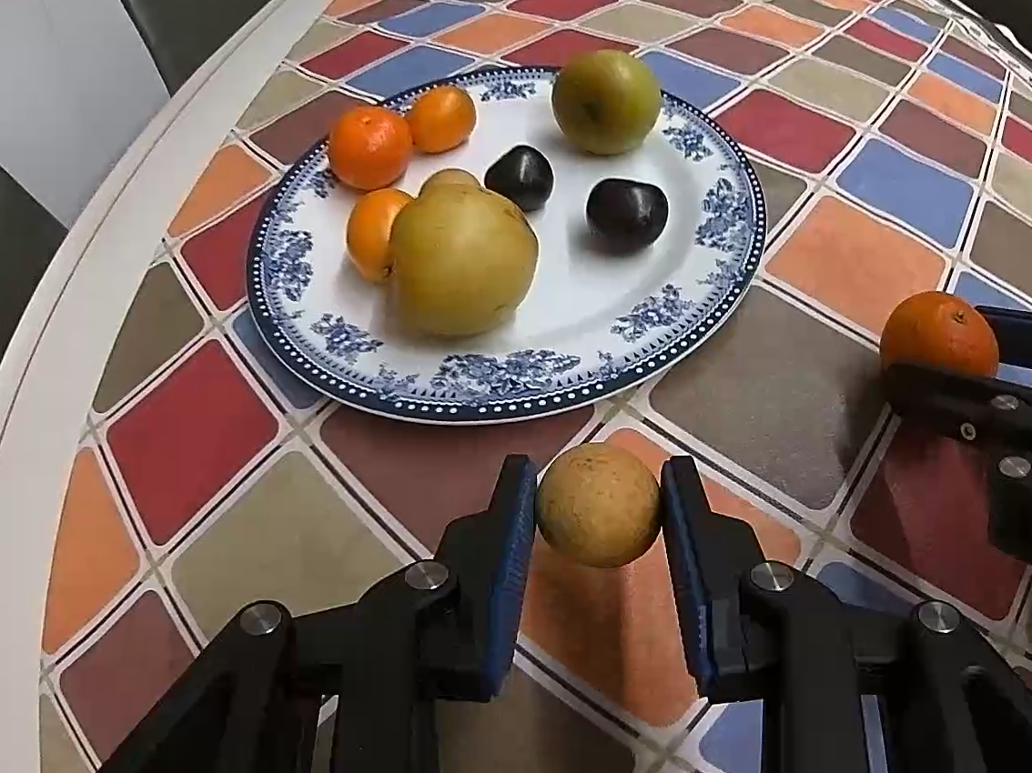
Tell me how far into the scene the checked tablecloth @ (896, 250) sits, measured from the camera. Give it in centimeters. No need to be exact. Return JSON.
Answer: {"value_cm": 22}
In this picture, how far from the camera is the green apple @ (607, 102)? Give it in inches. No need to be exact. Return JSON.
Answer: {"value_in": 9}
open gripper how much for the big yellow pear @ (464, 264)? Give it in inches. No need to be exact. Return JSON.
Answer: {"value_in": 2}
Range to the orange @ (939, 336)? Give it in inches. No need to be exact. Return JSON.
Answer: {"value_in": 6}
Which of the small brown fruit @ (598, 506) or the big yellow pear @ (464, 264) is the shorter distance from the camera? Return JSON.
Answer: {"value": "small brown fruit"}
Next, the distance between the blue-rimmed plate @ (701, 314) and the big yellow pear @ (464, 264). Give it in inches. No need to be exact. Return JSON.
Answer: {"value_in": 3}
